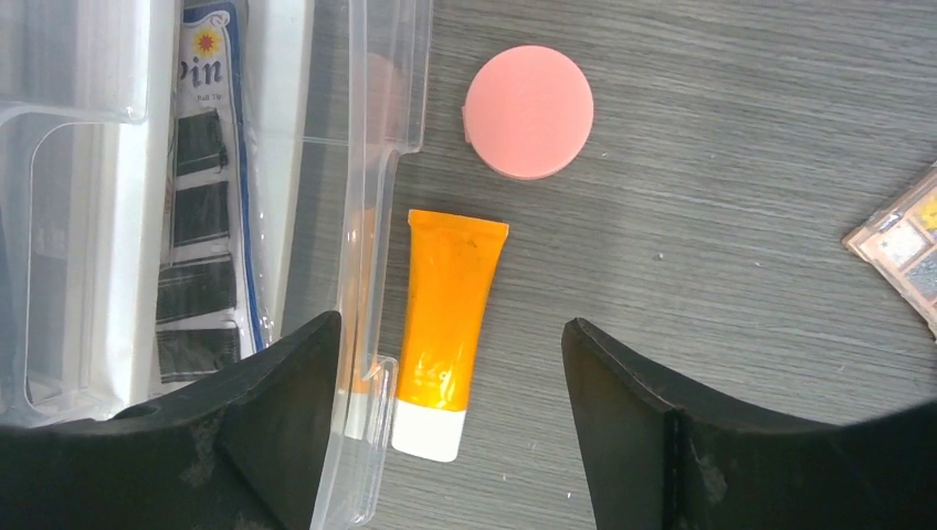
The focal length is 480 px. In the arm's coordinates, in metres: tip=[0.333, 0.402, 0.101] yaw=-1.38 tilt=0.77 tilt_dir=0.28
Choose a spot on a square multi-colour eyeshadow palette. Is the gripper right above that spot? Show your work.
Square multi-colour eyeshadow palette: at (893, 242)
Going straight down, the gripper lands at: (469, 294)
Offset right in the picture ≈ 0.189 m
Offset up in the picture ≈ 0.024 m
Picture right, in the arm's axes = (cos(yaw), sin(yaw)) = (cos(-1.38), sin(-1.38)) = (0.190, -0.982)
Picture up, in the arm's axes = (-sin(yaw), cos(yaw)) = (0.982, 0.190)
Move = offset right · picture right + offset up · picture up = 0.189 · (0.190, -0.982) + 0.024 · (0.982, 0.190) = (0.059, -0.181) m
New position = tip + move = (0.333, 0.402) + (0.059, -0.181) = (0.392, 0.221) m
Distance to move = √(0.059² + (-0.181)²) = 0.190 m
Lined up (within 0.02 m)? 0.190 ≥ 0.02, so no
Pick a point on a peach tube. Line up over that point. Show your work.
Peach tube: at (456, 243)
Going straight down, the gripper lands at: (469, 294)
Offset right in the picture ≈ -0.006 m
Offset up in the picture ≈ 0.023 m
Picture right, in the arm's axes = (cos(yaw), sin(yaw)) = (cos(-1.38), sin(-1.38)) = (0.190, -0.982)
Picture up, in the arm's axes = (-sin(yaw), cos(yaw)) = (0.982, 0.190)
Move = offset right · picture right + offset up · picture up = -0.006 · (0.190, -0.982) + 0.023 · (0.982, 0.190) = (0.021, 0.010) m
New position = tip + move = (0.333, 0.402) + (0.021, 0.010) = (0.354, 0.412) m
Distance to move = √(0.021² + 0.010²) = 0.023 m
Already lined up (within 0.02 m)? 0.023 ≥ 0.02, so no
